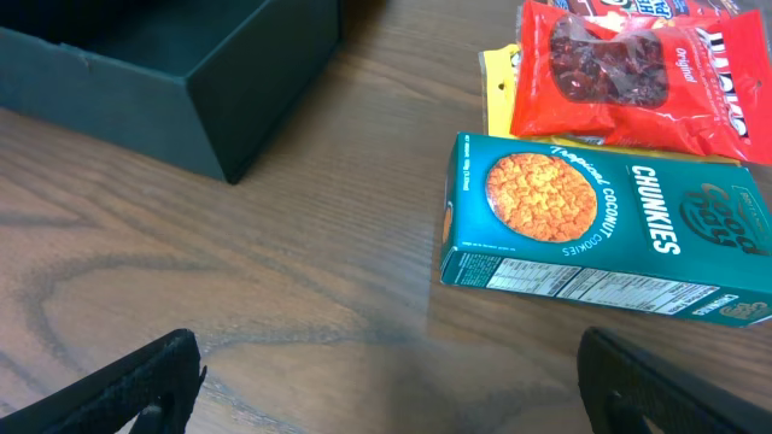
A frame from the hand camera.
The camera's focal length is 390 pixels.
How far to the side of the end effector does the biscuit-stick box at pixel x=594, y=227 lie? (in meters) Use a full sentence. In the left-right direction, the biscuit-stick box at pixel x=594, y=227 is displaced from the claw by 0.10 meters right.
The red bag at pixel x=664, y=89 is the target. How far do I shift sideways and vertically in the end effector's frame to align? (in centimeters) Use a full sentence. To center the red bag at pixel x=664, y=89 on the tool axis, the gripper moves 17 centimeters right and 4 centimeters up.
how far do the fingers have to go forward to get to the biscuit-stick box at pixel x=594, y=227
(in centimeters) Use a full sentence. Depth-wise, along the approach, the biscuit-stick box at pixel x=594, y=227 lies in front of the fingers by 10 centimeters.
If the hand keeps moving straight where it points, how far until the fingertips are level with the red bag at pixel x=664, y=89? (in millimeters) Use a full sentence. Counting only the direction the gripper points, the red bag at pixel x=664, y=89 is ahead of the jaw tips by 176 millimeters.
